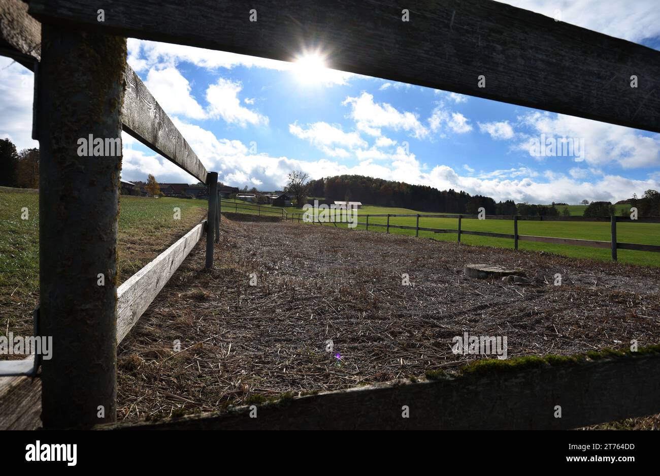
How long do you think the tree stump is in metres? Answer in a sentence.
That's around 0.60 meters.
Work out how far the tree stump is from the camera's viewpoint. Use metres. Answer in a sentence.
The tree stump sits about 3.85 meters away.
